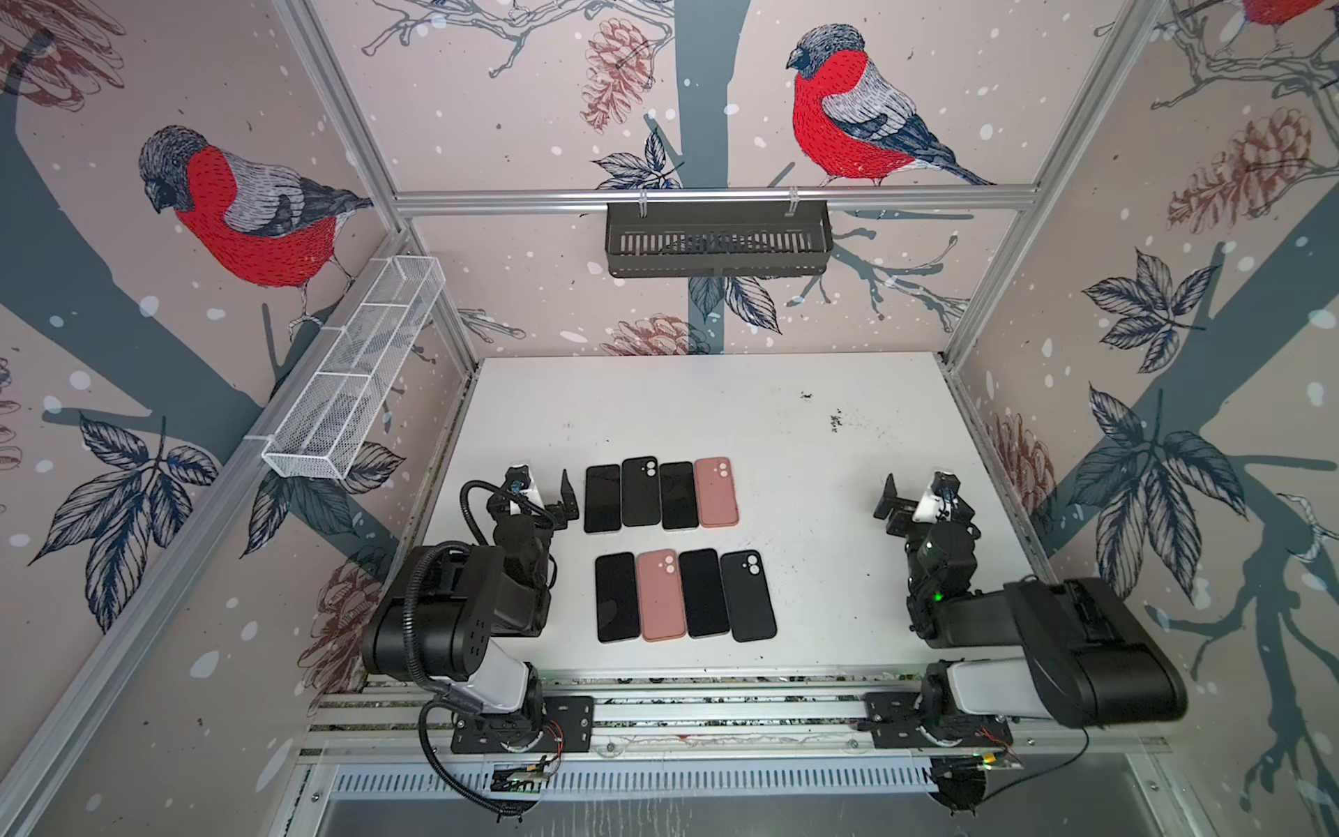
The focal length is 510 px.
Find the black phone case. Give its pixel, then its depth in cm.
(748, 600), 86.3 cm
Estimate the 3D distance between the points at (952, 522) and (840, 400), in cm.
49.6
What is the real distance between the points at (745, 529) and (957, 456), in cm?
48.7
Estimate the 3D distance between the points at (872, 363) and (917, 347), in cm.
13.1
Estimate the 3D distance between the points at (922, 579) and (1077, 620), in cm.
22.7
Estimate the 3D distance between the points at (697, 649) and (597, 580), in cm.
20.4
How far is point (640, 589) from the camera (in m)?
0.87
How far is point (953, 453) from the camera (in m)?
1.08
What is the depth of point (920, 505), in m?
0.79
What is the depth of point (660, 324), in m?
1.23
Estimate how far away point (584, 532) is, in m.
0.95
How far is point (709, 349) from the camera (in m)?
1.28
